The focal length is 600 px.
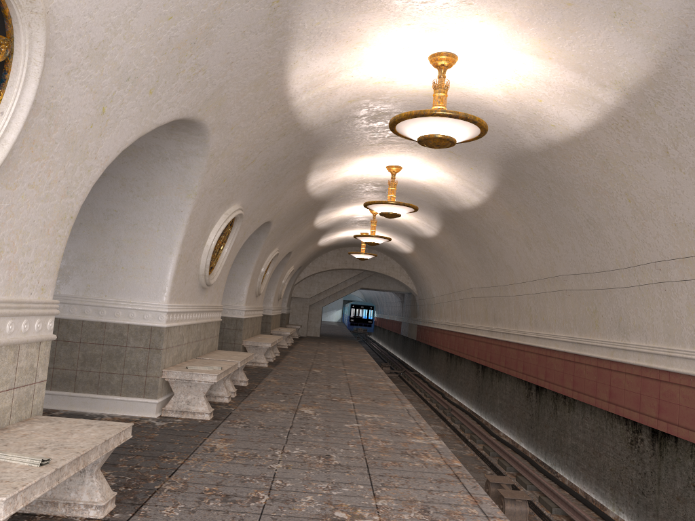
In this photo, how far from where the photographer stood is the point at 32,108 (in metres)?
3.06

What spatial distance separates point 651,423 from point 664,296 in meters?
1.49

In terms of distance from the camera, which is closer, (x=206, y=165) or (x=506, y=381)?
(x=206, y=165)

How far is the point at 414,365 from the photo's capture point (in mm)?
26564

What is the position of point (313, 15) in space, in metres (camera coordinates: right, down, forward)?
(-0.27, -1.97, 4.85)

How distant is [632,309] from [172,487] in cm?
588

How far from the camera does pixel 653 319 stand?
7.02 m

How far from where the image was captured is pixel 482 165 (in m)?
9.42

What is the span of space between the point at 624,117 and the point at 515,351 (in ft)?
23.4

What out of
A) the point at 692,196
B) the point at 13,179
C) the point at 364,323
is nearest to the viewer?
the point at 13,179

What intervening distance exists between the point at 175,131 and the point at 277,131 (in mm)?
1719

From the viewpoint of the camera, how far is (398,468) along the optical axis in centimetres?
524

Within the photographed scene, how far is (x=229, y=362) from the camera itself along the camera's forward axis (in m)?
7.96

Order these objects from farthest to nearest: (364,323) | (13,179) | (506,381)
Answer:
(364,323), (506,381), (13,179)

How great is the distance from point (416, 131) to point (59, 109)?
3590mm

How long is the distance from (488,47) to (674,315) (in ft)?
11.7

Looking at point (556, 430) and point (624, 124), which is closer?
point (624, 124)

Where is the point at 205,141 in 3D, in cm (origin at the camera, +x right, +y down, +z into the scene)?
(-135, -113, 572)

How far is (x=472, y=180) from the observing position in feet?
34.0

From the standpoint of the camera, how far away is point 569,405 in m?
9.51

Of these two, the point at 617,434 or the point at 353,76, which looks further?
the point at 617,434

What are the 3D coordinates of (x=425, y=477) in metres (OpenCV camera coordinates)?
(0.65, 1.81, 5.01)

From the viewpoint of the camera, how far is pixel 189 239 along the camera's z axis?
6876 millimetres
